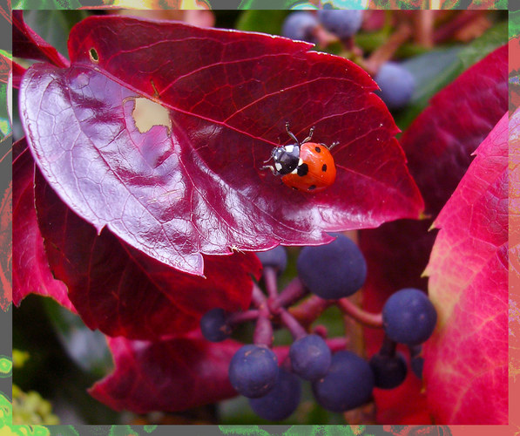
| required jaw opening for the berry cluster at 315,346 | 27 mm |
| required jaw opening for the large red leaf at 208,139 | 25 mm |
